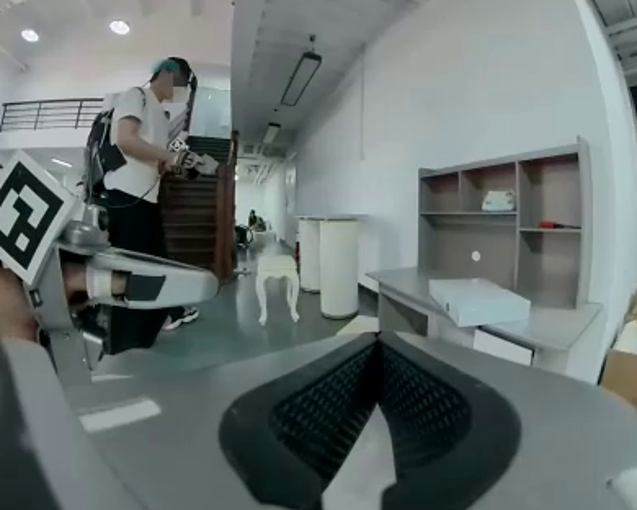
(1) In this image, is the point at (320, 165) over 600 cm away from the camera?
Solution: No
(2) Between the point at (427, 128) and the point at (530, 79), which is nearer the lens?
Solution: The point at (530, 79)
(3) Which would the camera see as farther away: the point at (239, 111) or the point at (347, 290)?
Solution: The point at (239, 111)
